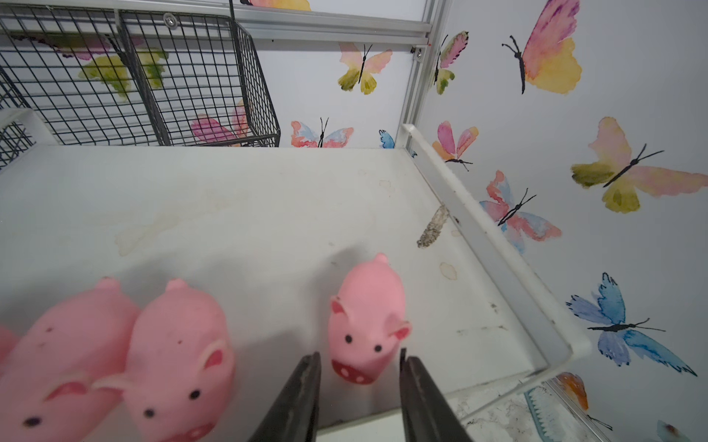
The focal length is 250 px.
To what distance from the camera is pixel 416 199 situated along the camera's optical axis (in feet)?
0.61

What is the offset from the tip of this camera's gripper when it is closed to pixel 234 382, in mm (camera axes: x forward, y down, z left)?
(-2, 5, 46)

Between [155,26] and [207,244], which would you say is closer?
[207,244]

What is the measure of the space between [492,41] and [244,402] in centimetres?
52.8

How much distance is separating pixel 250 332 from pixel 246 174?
11.4 centimetres

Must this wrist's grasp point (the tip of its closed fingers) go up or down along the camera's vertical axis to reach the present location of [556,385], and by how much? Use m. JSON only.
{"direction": "down", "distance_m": 0.235}

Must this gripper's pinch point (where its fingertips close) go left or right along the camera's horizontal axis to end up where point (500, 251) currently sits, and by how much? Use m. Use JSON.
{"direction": "right", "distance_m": 0.074}

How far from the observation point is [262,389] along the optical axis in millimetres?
93

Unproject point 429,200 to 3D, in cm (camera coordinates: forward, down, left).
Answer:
(18.6, -1.7, -5.4)

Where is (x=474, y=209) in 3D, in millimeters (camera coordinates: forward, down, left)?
(145, -9, -69)

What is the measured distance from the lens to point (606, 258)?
371mm

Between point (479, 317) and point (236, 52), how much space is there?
0.38m

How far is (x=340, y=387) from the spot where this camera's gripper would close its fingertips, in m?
0.01

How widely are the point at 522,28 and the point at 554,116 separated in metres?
0.13

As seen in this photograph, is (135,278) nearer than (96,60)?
Yes

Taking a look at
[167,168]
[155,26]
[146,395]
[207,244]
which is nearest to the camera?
[146,395]

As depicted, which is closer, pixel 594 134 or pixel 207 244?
pixel 207 244

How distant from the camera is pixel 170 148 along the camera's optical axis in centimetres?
19.2

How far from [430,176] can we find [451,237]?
46 mm

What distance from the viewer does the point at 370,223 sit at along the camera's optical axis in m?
0.16

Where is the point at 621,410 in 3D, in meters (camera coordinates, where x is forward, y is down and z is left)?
(0.412, 0.290, -0.440)

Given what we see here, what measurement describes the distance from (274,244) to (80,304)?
7.5cm

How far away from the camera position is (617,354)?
0.40m

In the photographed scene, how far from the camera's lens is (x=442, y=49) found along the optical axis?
1.552ft

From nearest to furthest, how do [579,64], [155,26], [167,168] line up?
[167,168], [155,26], [579,64]

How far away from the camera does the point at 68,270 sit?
11.4cm

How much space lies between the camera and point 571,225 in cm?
38.8
